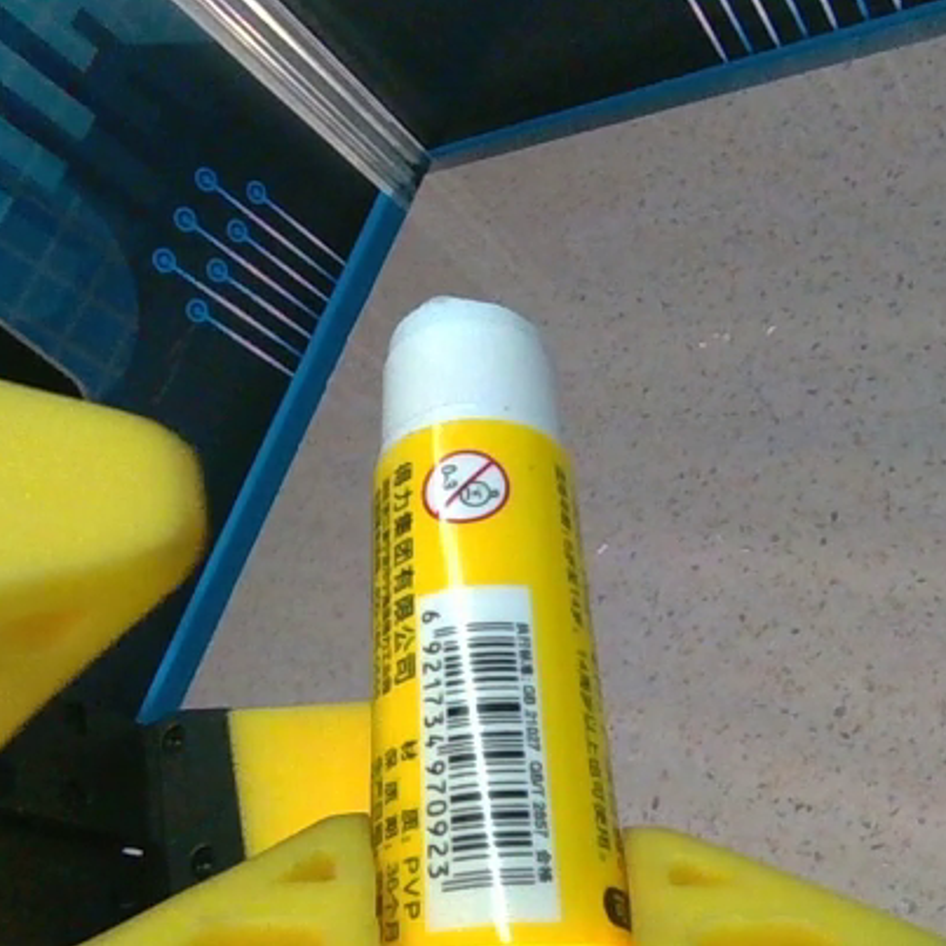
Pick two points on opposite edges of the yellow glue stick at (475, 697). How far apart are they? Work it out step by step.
Actual span ≈ 2.3 cm
Edges: (375, 702), (600, 691)
Apparent span = √((600 − 375)² + (702 − 691)²) = 225 px
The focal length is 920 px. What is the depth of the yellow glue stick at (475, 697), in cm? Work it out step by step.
Depth = focal length × actual span / apparent span = 920 × 2.3 / 225 = 9.4 cm
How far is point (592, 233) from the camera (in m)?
0.575
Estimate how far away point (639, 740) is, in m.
0.402
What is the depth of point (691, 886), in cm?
7.8
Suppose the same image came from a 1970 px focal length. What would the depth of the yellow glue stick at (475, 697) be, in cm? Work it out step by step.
Depth = focal length × actual span / apparent span = 1970 × 2.3 / 225 = 20.1 cm
